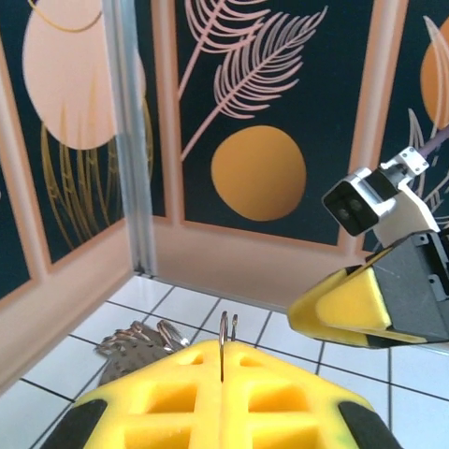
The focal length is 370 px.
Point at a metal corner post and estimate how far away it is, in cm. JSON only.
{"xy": [119, 22], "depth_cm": 62.5}
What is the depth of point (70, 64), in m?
0.574
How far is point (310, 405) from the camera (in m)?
0.064
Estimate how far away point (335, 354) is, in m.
0.583
